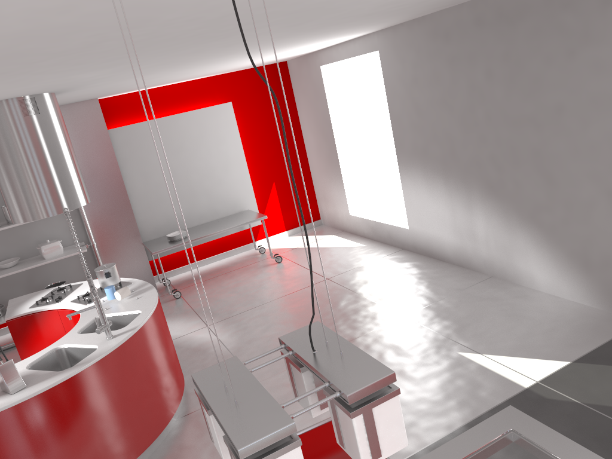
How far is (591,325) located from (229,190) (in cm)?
494

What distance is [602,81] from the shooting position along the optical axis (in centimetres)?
370

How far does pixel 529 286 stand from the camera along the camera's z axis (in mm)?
4926

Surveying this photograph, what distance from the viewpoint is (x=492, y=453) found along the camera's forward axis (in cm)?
169

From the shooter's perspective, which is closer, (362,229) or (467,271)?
(467,271)

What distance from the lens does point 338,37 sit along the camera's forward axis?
540 cm

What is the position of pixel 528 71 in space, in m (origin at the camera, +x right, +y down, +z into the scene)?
(1.77, -1.26, 4.22)

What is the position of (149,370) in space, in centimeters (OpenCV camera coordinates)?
(-111, 100, 376)

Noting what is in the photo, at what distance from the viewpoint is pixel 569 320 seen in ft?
13.9

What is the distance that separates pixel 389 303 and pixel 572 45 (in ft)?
8.98

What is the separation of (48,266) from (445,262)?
486cm

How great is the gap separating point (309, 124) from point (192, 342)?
3914mm

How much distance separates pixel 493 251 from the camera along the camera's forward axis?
17.1 feet

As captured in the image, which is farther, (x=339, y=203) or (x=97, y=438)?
(x=339, y=203)

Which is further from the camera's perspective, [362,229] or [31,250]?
[362,229]

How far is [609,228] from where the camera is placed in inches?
157

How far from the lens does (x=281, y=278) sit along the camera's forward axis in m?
6.60

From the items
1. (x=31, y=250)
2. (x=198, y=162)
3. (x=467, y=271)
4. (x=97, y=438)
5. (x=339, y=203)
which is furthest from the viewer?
(x=339, y=203)

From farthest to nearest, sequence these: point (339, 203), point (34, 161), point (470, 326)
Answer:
point (339, 203), point (470, 326), point (34, 161)

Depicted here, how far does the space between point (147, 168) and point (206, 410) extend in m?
6.39

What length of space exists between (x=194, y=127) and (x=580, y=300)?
5.10 meters

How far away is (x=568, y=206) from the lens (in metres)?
4.27

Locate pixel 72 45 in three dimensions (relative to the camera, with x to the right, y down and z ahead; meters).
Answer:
(-0.99, -0.78, 2.25)
